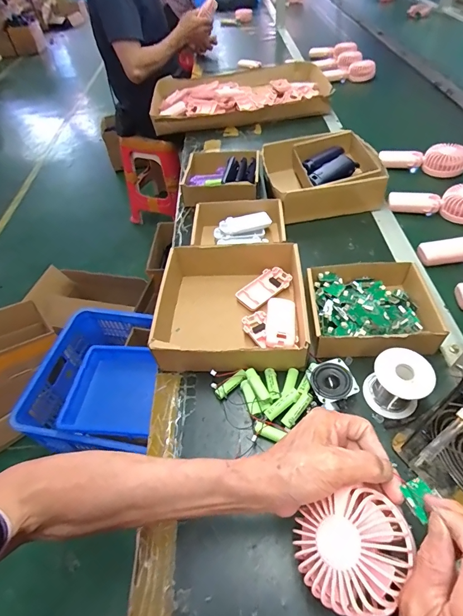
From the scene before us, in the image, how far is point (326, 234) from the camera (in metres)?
0.66

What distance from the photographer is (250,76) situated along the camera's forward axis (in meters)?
1.14

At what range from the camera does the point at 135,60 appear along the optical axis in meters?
1.18

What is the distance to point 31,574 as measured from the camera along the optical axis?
0.89m

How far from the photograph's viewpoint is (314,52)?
1.29 meters

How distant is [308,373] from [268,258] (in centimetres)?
21.5

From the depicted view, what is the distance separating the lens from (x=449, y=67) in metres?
1.60

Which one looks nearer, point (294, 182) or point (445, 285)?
point (445, 285)

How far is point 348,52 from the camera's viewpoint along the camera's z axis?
1200 millimetres

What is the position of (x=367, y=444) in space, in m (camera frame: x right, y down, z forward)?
(0.118, 0.119, 0.302)

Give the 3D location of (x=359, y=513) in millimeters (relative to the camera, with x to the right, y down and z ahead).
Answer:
(97, 155, 263)

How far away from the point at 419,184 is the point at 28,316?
3.920 ft

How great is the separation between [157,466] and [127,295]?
106.5 cm

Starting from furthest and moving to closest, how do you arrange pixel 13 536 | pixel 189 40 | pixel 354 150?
pixel 189 40 > pixel 354 150 > pixel 13 536

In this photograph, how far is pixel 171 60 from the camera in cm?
132.3

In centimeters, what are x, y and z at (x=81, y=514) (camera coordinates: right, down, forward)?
(-12.9, 17.8, 30.0)

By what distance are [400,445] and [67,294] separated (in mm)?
1160

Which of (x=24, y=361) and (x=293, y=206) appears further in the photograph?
(x=24, y=361)

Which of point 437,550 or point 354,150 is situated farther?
point 354,150

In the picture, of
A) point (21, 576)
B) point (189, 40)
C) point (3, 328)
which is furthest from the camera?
point (189, 40)

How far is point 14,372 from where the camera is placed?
99.8cm

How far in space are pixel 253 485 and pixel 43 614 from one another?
94.3 cm

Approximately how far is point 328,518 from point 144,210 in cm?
171.5
